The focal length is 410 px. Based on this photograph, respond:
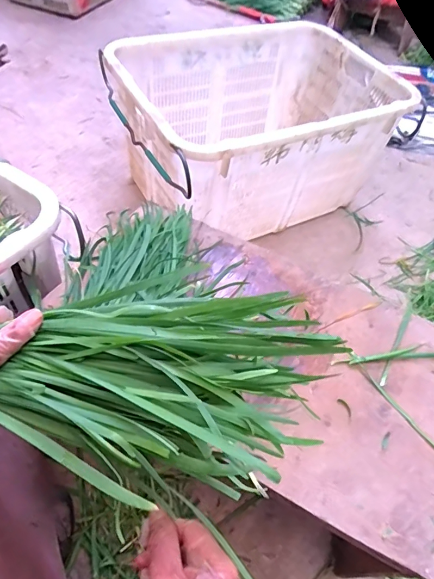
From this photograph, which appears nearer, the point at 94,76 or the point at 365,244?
the point at 365,244

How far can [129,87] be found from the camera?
811mm

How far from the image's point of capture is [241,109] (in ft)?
3.96

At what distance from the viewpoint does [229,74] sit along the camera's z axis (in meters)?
1.11

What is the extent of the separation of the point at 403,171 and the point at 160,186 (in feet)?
2.71

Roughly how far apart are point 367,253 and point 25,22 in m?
1.66

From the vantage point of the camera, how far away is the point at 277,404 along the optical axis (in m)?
0.54

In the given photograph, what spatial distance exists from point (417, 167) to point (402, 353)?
0.95 meters

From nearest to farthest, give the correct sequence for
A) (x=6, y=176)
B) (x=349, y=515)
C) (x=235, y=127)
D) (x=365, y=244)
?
(x=349, y=515)
(x=6, y=176)
(x=365, y=244)
(x=235, y=127)

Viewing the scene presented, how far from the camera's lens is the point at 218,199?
87.3 centimetres

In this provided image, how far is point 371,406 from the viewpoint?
556 mm

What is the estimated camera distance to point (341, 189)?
1.08 m

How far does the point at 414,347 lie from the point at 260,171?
0.47 meters

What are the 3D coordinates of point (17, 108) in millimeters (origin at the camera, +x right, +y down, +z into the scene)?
(-650, -591, 1327)

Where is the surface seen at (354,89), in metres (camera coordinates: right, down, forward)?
(0.370, -0.536, 1.091)

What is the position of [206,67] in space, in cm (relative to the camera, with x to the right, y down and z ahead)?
(-2.8, -57.7, 105.7)

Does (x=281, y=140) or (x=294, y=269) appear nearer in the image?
(x=294, y=269)

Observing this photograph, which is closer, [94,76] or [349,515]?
[349,515]

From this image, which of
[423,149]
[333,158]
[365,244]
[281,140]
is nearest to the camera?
[281,140]

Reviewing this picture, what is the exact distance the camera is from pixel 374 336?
24.63 inches

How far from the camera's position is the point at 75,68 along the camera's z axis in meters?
1.46

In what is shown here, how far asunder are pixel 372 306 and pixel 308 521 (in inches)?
15.21

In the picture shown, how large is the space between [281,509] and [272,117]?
3.528 ft
